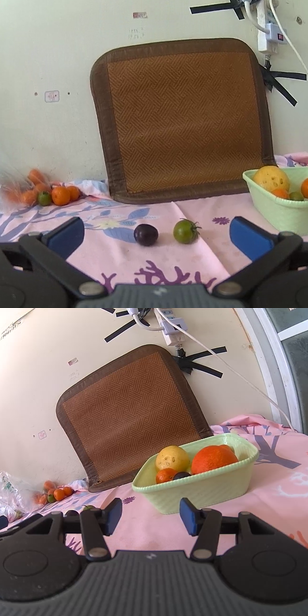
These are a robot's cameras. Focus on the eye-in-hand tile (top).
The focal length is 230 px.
(1) For a 2 inches opening, is the green tomato seen at [185, 231] narrow enough? True or false?
Solution: True
(2) How far into the scene is the green tomato seen at [185, 231], counting from the camera, in inches? No need to be exact. Digits only.
Solution: 10
